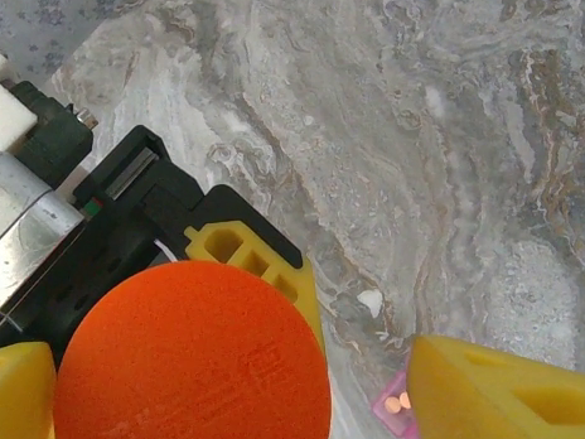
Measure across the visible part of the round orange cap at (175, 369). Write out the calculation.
Physical size ≈ 4.8 cm
Opposite edges: (59, 369), (325, 369)
Apparent size = 325 − 59 = 266 px
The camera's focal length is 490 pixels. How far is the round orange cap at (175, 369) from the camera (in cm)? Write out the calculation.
Distance from the camera = focal length × physical size / apparent size = 490 × 4.8 / 266 = 8.8 cm
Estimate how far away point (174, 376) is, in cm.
8.7
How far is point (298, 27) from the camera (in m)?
0.526
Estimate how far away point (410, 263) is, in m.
0.390
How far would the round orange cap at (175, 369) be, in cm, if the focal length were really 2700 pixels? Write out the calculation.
Distance from the camera = focal length × physical size / apparent size = 2700 × 4.8 / 266 = 48.7 cm
